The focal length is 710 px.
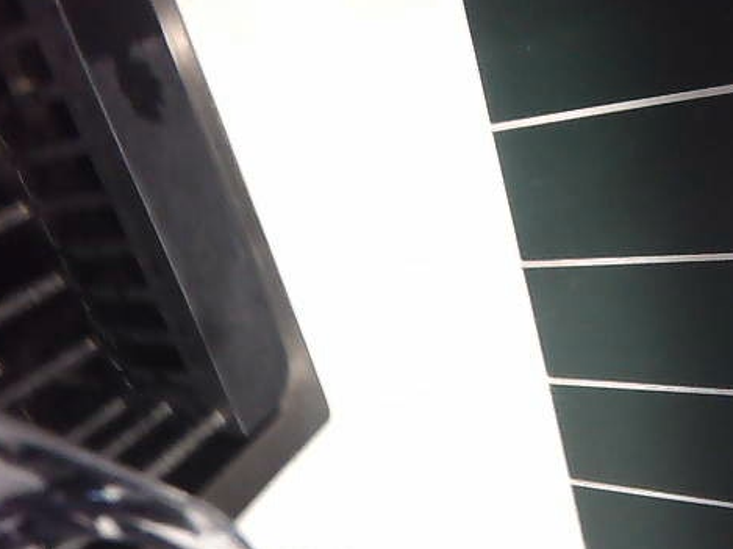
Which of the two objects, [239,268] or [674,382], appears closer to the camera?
[239,268]

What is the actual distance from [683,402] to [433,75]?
0.22m

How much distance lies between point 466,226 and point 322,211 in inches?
3.28

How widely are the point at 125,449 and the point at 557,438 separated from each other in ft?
0.85

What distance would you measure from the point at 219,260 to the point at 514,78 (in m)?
0.17

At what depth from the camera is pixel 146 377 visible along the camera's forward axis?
0.30m

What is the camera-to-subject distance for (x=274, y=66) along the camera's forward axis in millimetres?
316

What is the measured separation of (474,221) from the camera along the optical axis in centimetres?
37.4

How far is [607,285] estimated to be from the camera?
366 mm

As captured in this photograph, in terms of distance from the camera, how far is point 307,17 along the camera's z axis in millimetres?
336

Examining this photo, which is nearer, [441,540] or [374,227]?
[374,227]

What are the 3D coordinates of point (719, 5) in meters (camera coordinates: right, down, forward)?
(0.140, -0.107, 0.285)

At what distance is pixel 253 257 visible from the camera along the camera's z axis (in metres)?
0.29

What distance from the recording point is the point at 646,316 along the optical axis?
36.3cm

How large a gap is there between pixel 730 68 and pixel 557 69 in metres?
0.07

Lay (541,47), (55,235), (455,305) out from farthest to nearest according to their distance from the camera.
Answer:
1. (455,305)
2. (541,47)
3. (55,235)

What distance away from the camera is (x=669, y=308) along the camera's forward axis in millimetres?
354

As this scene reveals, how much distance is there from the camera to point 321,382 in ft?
1.10

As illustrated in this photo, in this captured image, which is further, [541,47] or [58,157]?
[541,47]

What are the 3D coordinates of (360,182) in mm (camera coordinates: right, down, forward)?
(-3, -47, 365)

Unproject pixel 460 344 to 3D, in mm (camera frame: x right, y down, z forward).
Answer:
(56, 42, 419)

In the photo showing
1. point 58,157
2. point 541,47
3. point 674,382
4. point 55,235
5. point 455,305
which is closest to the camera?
point 58,157

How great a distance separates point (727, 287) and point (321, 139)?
20.5 centimetres
